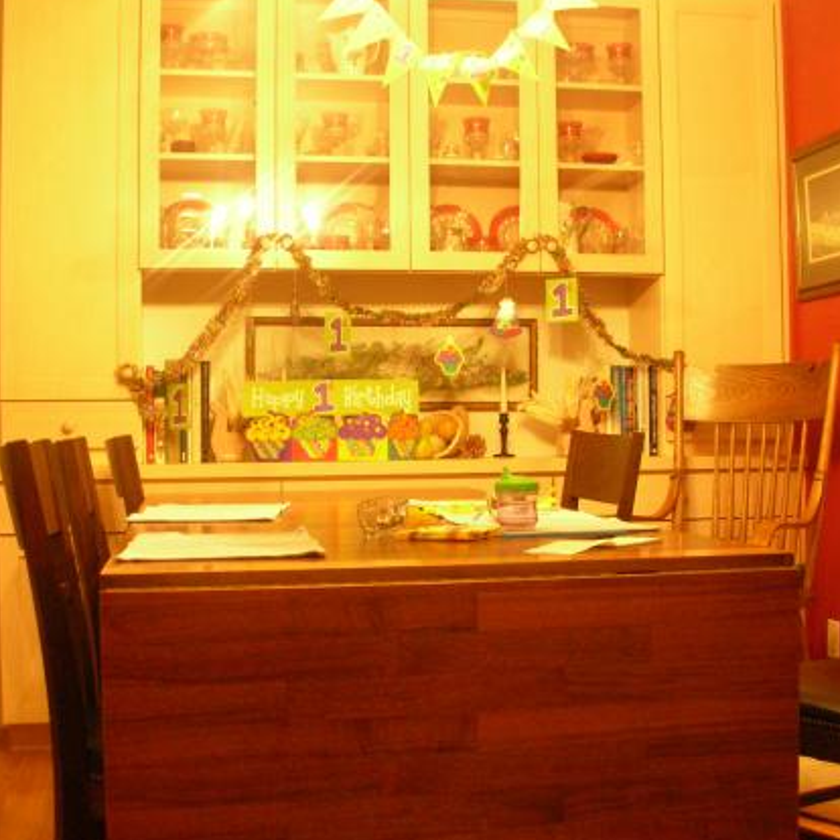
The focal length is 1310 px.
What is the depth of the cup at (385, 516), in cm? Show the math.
Endpoints: (357, 511), (407, 511)
Physical size ~ 8.7 cm
Apparent size = 407 - 357 = 50 px
Distance = focal length * physical size / apparent size = 1310 * 8.7 / 50 = 227.9 cm
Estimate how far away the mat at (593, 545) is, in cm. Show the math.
Endpoints: (528, 550), (656, 541)
Physical size ~ 20.2 cm
Apparent size = sqrt((656 - 528)**2 + (550 - 541)**2) = 128 px
Distance = focal length * physical size / apparent size = 1310 * 20.2 / 128 = 206.7 cm
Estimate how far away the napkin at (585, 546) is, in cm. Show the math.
Endpoints: (528, 550), (656, 541)
Physical size ~ 20.2 cm
Apparent size = sqrt((656 - 528)**2 + (550 - 541)**2) = 128 px
Distance = focal length * physical size / apparent size = 1310 * 20.2 / 128 = 206.7 cm
